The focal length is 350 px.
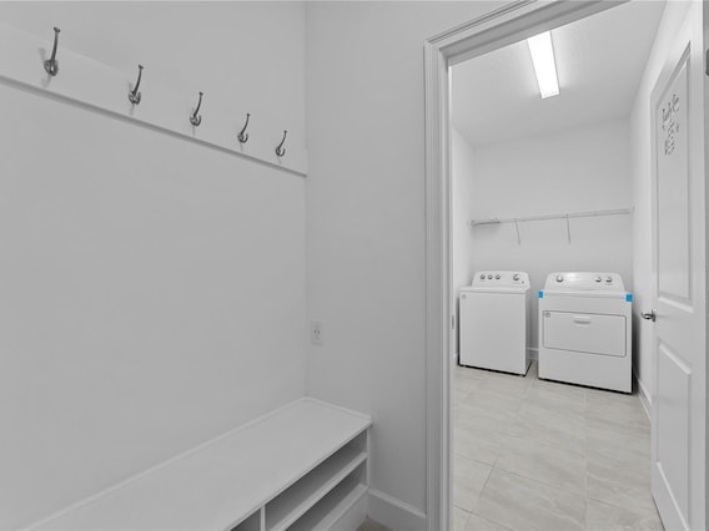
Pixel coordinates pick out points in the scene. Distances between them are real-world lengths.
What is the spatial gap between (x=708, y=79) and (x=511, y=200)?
3.14 m

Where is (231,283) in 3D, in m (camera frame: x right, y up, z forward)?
(-0.49, -0.07, 1.37)

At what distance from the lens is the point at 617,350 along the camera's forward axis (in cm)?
290

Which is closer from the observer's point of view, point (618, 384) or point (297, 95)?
point (297, 95)

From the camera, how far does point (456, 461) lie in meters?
1.91

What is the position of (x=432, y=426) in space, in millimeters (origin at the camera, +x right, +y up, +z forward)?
(295, -615, 1325)

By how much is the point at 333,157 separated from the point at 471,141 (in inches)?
118

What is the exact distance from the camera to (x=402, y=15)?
4.65 ft

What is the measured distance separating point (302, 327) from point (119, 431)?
2.67 ft

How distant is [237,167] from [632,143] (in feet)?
12.1

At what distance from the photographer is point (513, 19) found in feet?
3.88

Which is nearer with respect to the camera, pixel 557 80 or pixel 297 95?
pixel 297 95

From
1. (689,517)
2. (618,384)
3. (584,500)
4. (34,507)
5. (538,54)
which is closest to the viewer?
(34,507)

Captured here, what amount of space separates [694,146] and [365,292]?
1.21 meters

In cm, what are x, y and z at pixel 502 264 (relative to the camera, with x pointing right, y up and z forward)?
(171, 1, 404)

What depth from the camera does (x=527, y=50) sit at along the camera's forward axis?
2.37 m

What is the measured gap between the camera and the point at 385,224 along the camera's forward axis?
1465 millimetres

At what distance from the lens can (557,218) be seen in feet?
12.3

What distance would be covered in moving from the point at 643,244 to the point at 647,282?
0.36 m

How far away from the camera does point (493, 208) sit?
13.5 ft

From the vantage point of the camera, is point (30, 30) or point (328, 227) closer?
point (30, 30)

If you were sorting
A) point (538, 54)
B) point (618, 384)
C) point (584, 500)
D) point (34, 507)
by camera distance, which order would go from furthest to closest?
point (618, 384) → point (538, 54) → point (584, 500) → point (34, 507)

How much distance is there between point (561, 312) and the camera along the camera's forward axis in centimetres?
318
